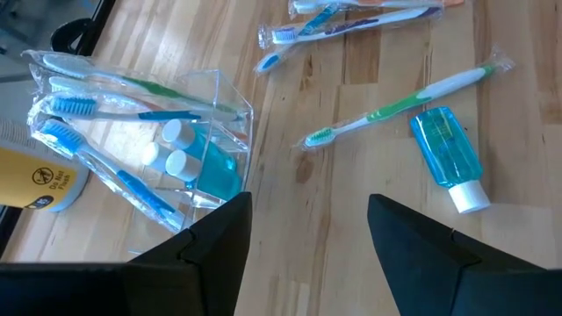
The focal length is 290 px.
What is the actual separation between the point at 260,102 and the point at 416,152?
7.35 inches

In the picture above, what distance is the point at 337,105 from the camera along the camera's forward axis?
30.7 centimetres

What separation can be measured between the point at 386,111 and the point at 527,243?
151 millimetres

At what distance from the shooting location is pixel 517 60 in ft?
0.83

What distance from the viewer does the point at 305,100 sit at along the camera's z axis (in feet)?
1.07

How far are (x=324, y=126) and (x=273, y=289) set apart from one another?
0.556 ft

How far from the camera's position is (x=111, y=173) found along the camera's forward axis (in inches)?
9.48

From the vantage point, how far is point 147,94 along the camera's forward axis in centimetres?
26.9

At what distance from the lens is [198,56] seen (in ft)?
1.39

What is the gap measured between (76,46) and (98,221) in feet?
1.21

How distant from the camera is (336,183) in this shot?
0.28 meters

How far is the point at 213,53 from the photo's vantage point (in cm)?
41.3

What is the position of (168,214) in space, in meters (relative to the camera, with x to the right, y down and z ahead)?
(-0.107, 0.050, 0.264)

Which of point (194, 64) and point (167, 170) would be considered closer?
point (167, 170)

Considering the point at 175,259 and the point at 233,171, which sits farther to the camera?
the point at 233,171

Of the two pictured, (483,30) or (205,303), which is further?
(483,30)

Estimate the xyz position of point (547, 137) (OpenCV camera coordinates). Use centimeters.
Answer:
(21.2, -1.9, 22.5)

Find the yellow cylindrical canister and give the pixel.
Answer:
[39,179]
